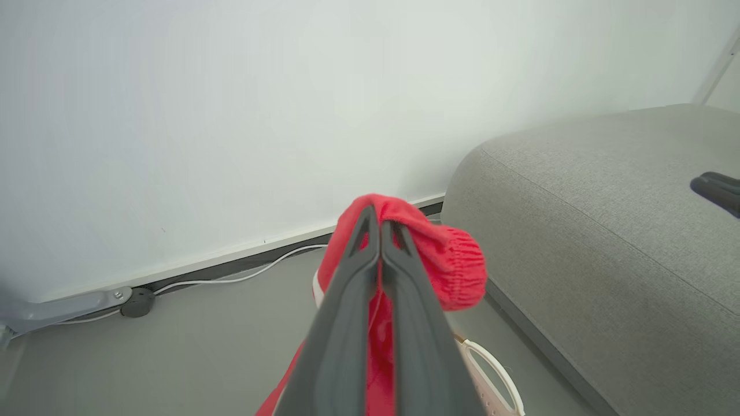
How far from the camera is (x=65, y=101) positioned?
340 millimetres

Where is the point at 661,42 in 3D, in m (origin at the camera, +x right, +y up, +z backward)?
(0.937, 0.501, -0.839)

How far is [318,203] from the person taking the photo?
0.627 metres

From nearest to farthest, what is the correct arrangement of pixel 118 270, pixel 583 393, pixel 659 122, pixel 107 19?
pixel 107 19 → pixel 583 393 → pixel 118 270 → pixel 659 122

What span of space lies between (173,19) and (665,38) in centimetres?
133.0

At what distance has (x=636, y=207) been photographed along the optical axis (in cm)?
36.2

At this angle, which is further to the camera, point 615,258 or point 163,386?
point 163,386

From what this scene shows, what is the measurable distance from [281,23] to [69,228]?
462 millimetres

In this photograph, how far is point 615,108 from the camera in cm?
95.2

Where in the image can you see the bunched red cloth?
(457, 272)

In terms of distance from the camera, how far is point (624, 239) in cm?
34.2

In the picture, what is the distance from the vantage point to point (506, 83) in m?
0.665

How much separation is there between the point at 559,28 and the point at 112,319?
3.669ft

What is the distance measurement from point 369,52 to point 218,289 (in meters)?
0.552

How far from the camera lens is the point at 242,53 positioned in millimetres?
406

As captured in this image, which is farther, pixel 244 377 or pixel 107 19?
pixel 244 377

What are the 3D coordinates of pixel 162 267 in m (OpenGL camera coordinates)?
(-0.402, -0.135, -0.539)

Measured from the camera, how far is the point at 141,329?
0.500 m
